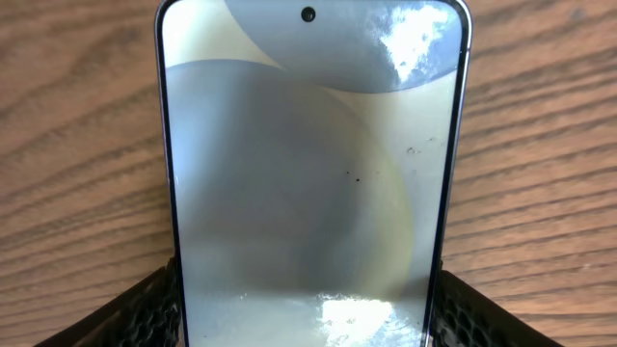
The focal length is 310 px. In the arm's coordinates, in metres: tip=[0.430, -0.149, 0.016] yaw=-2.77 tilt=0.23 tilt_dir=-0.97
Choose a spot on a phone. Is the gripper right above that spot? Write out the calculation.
Phone: at (313, 85)
Where the gripper would land: (306, 284)
Gap right in the image ≈ 0.001 m
Gap up in the image ≈ 0.058 m
Image right, in the arm's axes = (cos(yaw), sin(yaw)) = (cos(-2.77), sin(-2.77)) = (-0.932, -0.363)
Image up, in the arm's axes = (-sin(yaw), cos(yaw)) = (0.363, -0.932)
Move = gap right × image right + gap up × image up = 0.001 × (-0.932, -0.363) + 0.058 × (0.363, -0.932) = (0.020, -0.054) m
New position = tip + move = (0.430, -0.149) + (0.020, -0.054) = (0.450, -0.203) m
Distance to move = √(0.020² + (-0.054)²) = 0.058 m
Lined up (within 0.02 m)? 0.058 ≥ 0.02, so no
